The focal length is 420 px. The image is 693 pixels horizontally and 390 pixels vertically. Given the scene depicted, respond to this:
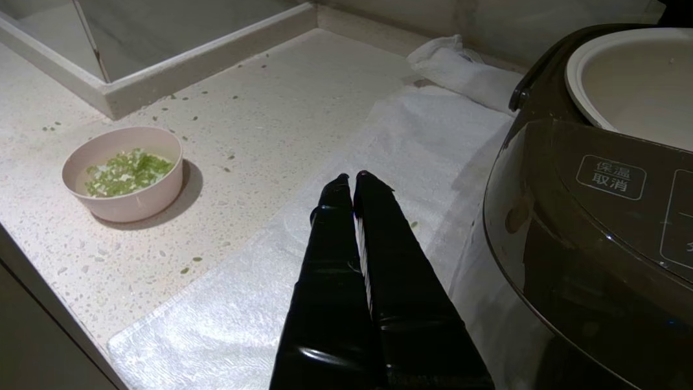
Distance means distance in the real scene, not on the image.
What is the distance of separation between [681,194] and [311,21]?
727mm

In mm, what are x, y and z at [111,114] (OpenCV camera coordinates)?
(-320, -109, 552)

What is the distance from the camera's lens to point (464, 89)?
57.9 cm

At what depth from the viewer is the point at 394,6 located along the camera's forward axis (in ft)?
2.311

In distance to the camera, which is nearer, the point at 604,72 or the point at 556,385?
the point at 556,385

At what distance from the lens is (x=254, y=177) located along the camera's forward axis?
0.478 meters

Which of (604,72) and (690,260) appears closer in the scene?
(690,260)

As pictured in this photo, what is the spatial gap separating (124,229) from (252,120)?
225mm

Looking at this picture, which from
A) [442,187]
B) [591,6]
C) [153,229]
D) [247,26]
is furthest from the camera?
[247,26]

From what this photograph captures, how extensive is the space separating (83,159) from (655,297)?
0.495 m

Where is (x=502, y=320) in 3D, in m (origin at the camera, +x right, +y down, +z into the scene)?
(0.072, 0.058, 0.196)

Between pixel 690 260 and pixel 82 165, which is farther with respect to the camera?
pixel 82 165

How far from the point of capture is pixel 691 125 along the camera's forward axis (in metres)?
0.371

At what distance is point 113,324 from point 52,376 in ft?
1.739

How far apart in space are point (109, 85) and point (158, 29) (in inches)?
4.04

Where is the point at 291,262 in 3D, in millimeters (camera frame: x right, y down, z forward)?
(-51, 62, 379)

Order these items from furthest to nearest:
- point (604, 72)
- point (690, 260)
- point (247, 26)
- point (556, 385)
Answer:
point (247, 26) → point (604, 72) → point (556, 385) → point (690, 260)

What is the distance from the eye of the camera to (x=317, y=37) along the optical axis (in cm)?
76.2

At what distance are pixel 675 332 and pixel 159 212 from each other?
42.6cm

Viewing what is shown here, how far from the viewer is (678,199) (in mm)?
155

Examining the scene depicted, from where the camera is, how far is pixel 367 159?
1.639ft

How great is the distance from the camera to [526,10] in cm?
58.3

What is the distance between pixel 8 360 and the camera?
2.039ft
